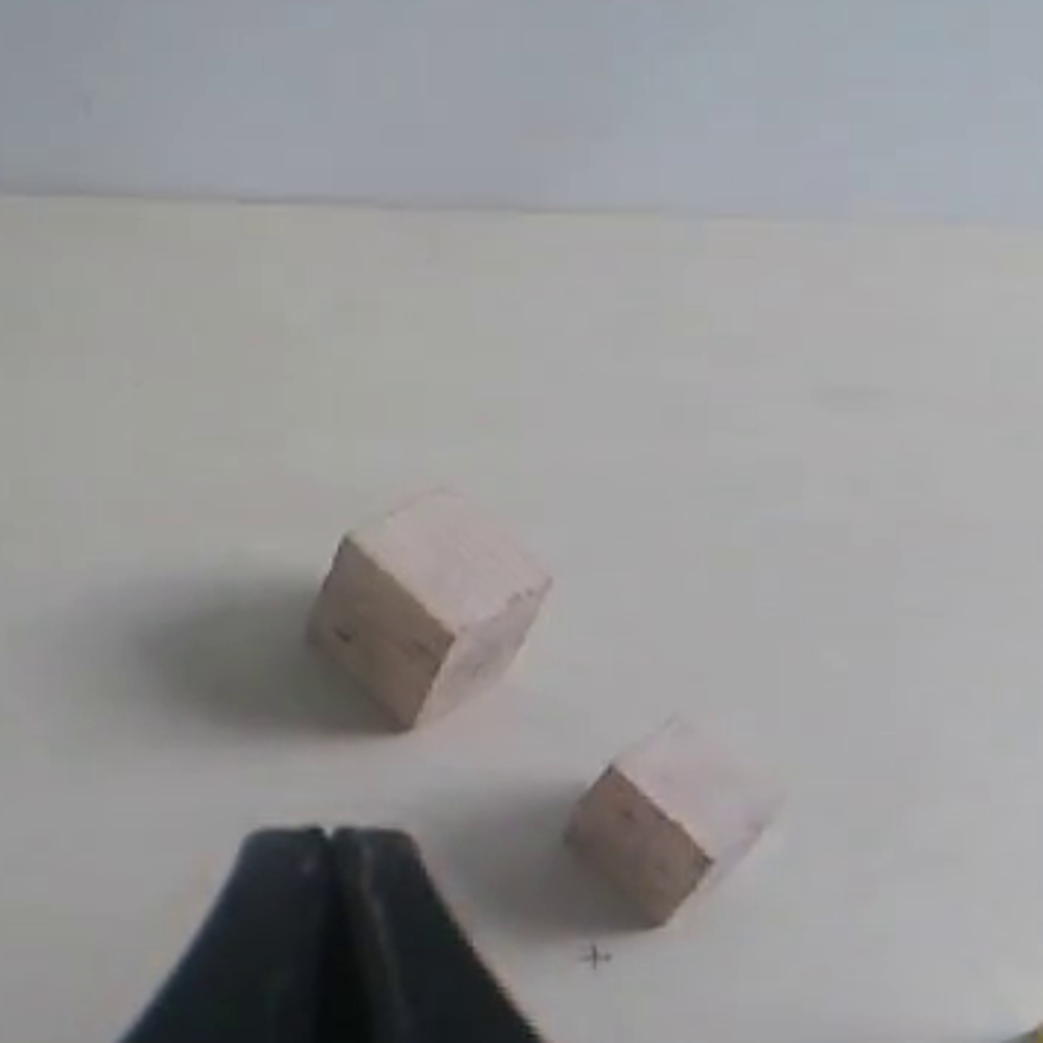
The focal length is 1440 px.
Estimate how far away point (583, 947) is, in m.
0.416
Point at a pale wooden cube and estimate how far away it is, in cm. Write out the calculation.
Position in the image: (427, 603)
Edges: (355, 676), (496, 530)
Size in pixels = √((496 - 355)² + (676 - 530)²) = 203 px
True size ≈ 6.4 cm
Depth = focal length × true size / size in pixels = 1440 × 6.4 / 203 = 45.4 cm
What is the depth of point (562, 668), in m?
0.493
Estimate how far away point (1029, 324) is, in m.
0.738
